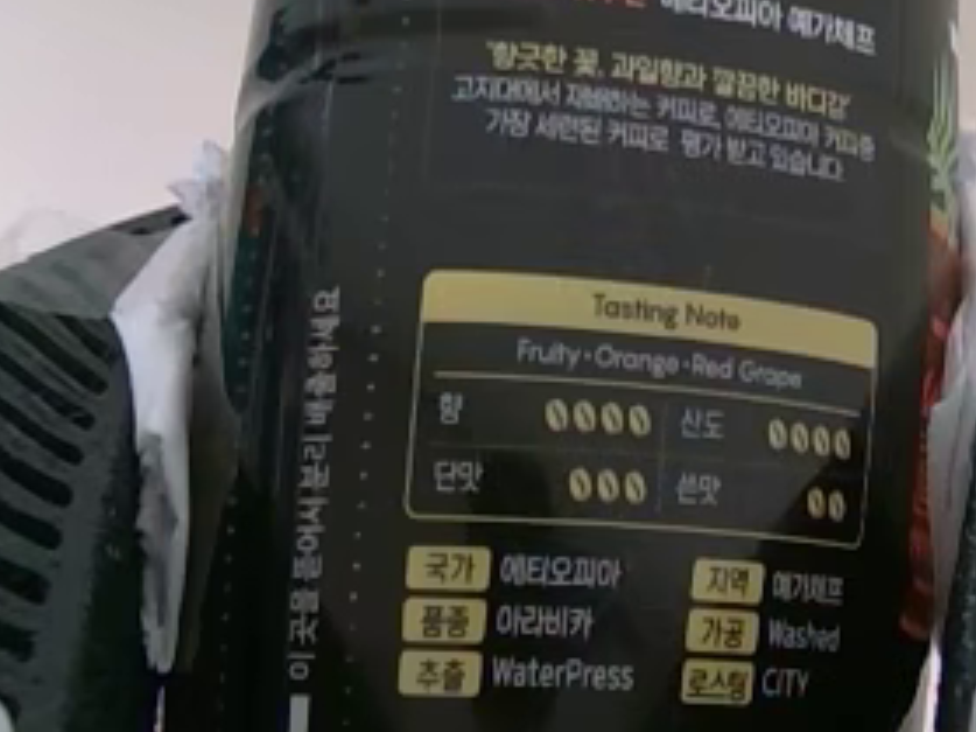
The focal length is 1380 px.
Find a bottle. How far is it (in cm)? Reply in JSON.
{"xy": [554, 632], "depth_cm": 8.6}
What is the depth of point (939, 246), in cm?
10.1
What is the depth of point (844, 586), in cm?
9.3
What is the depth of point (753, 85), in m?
0.095
